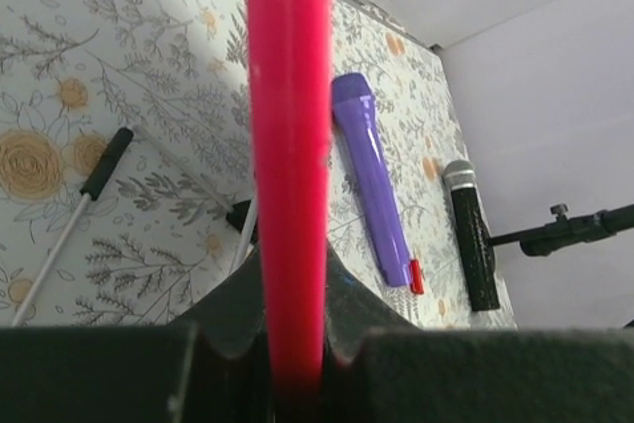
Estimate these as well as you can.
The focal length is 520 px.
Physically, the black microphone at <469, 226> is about 8.8 inches in length.
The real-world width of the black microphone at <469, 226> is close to 2.0 inches.
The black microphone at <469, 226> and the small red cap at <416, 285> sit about 8.4 inches from each other.
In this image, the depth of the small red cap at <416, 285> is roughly 24.1 inches.
